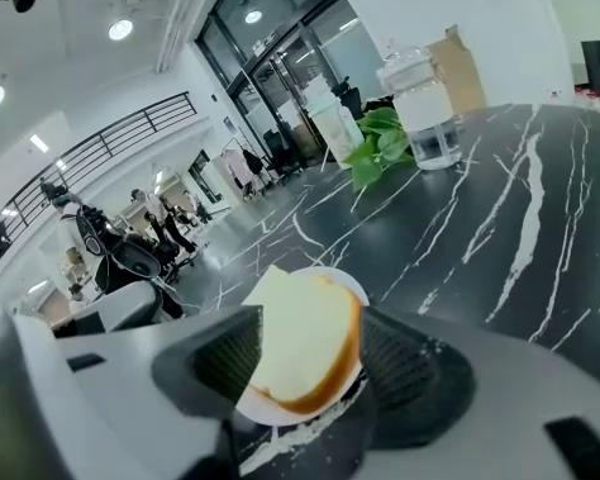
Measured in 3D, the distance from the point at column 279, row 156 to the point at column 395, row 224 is 441 centimetres.
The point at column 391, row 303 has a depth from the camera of 15 centimetres.
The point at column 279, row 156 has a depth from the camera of 414 centimetres.
